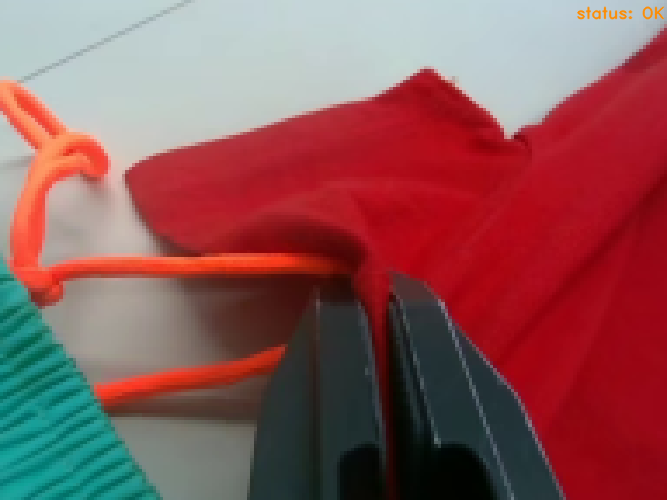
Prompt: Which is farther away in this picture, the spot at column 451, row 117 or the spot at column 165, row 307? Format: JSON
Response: {"result": "spot at column 451, row 117"}

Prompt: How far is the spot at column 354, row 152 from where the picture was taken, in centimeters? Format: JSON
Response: {"result_cm": 14.1}

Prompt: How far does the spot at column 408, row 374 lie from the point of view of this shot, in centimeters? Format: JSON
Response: {"result_cm": 6.5}

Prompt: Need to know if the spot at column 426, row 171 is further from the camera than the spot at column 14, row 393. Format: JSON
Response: {"result": true}

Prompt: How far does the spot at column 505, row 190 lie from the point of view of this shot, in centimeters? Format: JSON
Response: {"result_cm": 12.8}

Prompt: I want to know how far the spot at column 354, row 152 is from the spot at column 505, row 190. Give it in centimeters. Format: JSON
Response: {"result_cm": 4.1}

